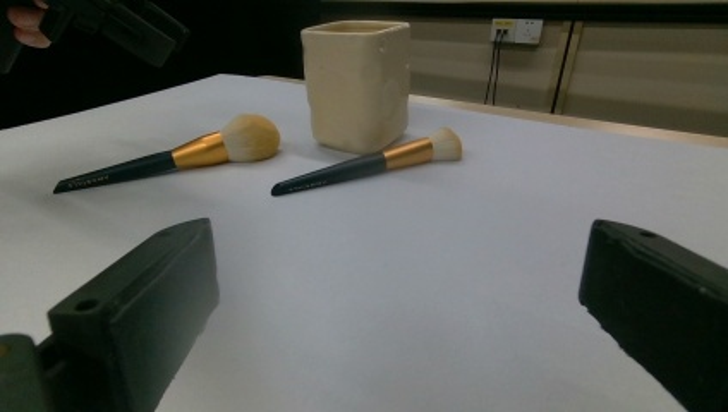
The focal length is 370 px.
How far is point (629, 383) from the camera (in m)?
0.154
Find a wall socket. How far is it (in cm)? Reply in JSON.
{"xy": [519, 30], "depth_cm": 131.2}
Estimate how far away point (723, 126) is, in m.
1.186
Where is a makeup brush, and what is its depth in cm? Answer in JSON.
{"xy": [246, 141], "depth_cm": 34.1}
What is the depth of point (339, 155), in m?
0.361
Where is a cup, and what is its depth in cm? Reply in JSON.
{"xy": [354, 48], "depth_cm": 30.1}
